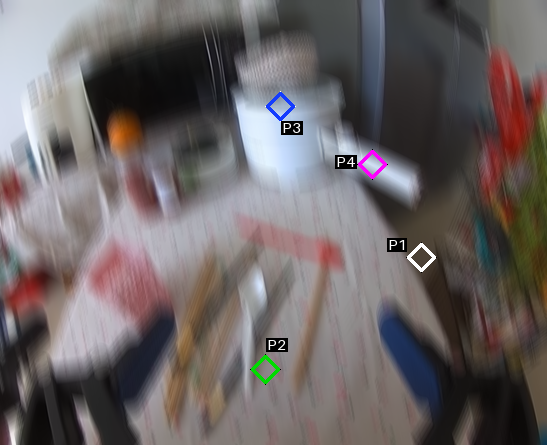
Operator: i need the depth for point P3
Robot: 39.2 centimeters
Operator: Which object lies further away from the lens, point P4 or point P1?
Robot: point P1
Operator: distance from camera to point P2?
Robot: 24.0 centimeters
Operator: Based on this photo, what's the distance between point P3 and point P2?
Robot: 39.9 centimeters
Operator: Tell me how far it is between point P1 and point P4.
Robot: 50.8 centimeters
